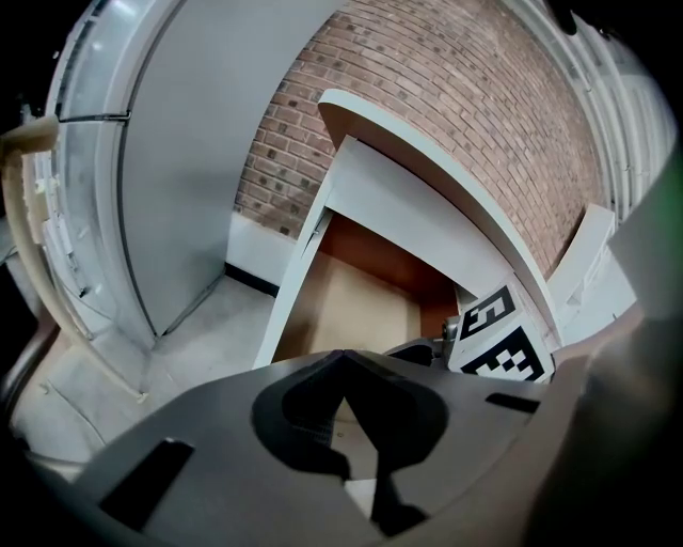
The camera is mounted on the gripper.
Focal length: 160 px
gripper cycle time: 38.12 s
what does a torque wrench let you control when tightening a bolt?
how much turning force is applied
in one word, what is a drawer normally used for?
storage
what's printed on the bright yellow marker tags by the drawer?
they're black and white, not yellow, with blocky square patterns
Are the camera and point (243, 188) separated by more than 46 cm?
yep
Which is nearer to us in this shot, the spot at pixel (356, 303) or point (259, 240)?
spot at pixel (356, 303)
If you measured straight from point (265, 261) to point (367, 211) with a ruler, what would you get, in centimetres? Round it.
75
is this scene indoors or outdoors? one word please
indoors
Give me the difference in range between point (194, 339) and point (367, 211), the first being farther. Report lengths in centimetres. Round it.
31
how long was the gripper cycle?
the gripper cycle took 38.12 seconds.
